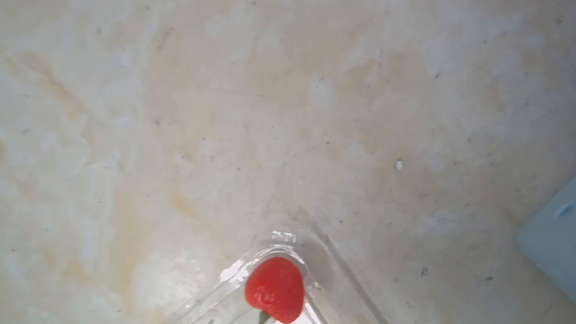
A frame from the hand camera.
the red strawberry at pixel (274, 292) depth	5.4 inches
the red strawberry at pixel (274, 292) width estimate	1.0 inches
